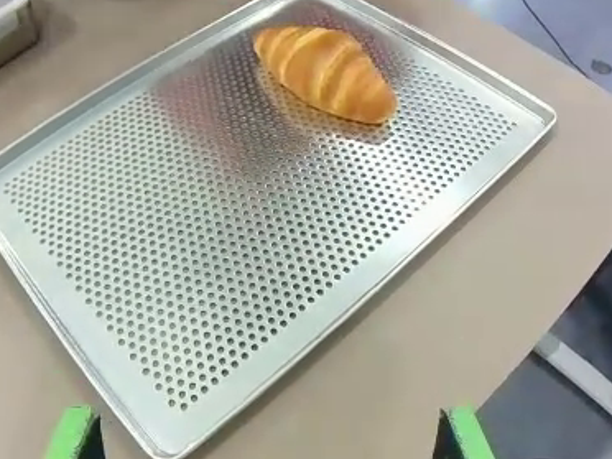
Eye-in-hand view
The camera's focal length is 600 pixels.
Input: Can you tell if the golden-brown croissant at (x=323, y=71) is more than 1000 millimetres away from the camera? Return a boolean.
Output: False
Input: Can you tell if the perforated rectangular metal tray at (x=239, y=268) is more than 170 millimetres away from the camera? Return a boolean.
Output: True
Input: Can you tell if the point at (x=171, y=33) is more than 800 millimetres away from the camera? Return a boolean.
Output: False
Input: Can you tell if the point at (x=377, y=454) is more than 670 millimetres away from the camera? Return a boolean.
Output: False
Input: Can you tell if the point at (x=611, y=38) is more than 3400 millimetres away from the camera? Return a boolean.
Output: False
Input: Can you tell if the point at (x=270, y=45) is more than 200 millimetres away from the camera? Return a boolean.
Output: True
